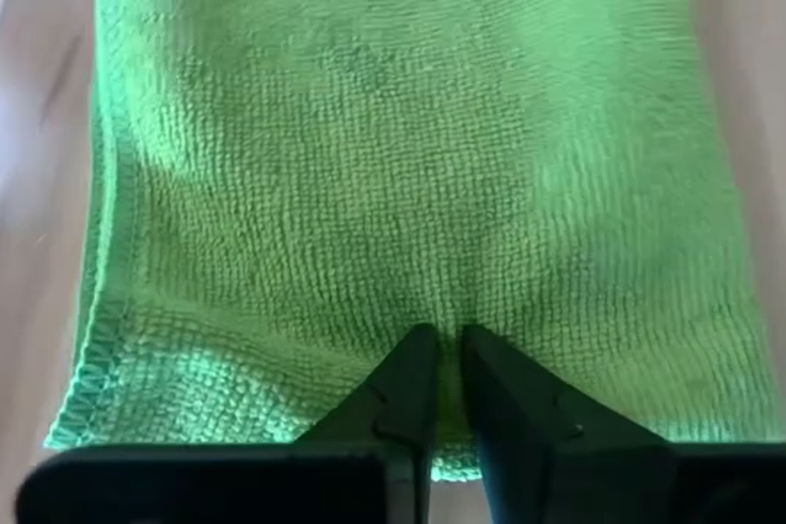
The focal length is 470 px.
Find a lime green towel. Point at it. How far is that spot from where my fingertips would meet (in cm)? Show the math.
Where the fingertips would meet: at (456, 348), depth ≈ 11.0 cm
Lime green towel: at (387, 165), depth ≈ 11.2 cm
Ahead = object depth - fingertip depth = 11.2 - 11.0 = 0.2 cm
Right of the fingertips ≈ -1.6 cm
Down from the fingertips ≈ -4.3 cm
Straight-line distance = sqrt(ahead^2 + right^2 + down^2) = sqrt(0.2^2 + (-1.6)^2 + (-4.3)^2) = 4.6 cm
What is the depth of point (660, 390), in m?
0.102
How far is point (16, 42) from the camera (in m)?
0.126
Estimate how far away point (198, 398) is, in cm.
10.1
